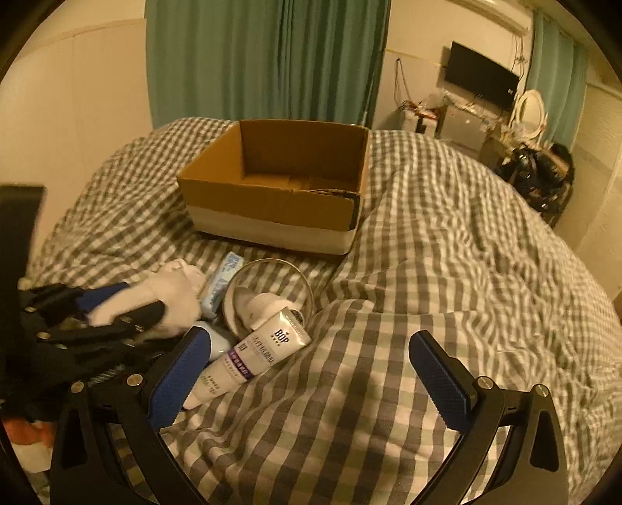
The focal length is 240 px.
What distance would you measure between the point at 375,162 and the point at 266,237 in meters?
0.27

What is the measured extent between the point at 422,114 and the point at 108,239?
196.6 centimetres

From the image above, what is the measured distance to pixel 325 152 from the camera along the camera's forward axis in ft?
1.23

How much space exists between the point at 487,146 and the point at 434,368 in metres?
2.36

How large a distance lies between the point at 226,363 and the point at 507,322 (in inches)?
11.36

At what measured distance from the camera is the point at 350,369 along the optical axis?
0.13 meters

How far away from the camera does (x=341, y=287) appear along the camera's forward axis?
0.772 feet

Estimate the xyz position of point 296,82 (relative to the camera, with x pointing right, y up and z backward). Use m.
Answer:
(-0.145, 1.705, -1.830)

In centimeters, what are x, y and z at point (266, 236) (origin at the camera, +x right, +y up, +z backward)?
(-5.4, 3.0, -28.7)

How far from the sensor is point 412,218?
11.96 inches

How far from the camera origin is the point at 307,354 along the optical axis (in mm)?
157

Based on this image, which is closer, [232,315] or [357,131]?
[232,315]

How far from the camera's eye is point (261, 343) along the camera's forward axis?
0.550 ft

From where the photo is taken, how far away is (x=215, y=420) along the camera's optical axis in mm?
138

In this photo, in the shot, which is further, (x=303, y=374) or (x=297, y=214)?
(x=297, y=214)

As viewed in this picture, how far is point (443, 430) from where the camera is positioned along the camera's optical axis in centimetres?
9.7

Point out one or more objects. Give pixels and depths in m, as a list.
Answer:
- tube (253,357): 0.163 m
- rumpled grey checked cover (446,272): 0.209 m
- cluttered dresser (466,116): 1.333 m

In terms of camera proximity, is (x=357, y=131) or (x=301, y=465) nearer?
(x=301, y=465)
